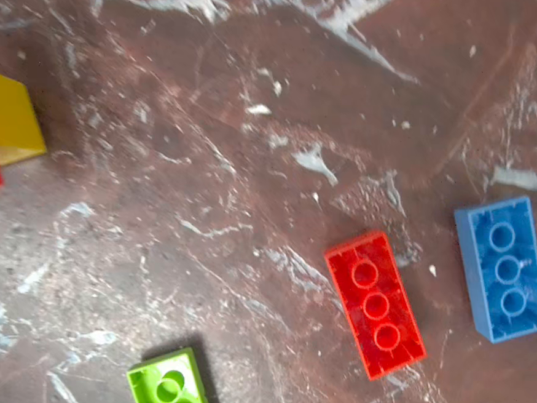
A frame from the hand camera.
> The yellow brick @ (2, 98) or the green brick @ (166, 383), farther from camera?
The green brick
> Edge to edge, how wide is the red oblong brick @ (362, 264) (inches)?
1.3 inches
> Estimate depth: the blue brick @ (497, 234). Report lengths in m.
0.217 metres
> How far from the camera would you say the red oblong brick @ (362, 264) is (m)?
0.212 metres
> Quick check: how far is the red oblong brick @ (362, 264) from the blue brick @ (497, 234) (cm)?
7.3 centimetres
